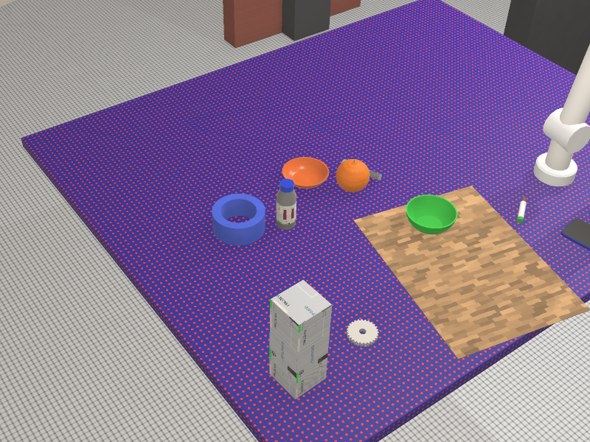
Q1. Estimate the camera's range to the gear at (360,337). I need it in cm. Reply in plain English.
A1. The depth is 148 centimetres.

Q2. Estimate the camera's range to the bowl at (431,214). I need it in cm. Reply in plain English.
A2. The depth is 175 centimetres.

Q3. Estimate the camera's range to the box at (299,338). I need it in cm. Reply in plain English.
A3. The depth is 128 centimetres.

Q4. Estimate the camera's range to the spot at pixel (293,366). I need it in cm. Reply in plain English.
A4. The depth is 134 centimetres.

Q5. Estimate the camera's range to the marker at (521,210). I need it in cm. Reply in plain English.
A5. The depth is 176 centimetres.

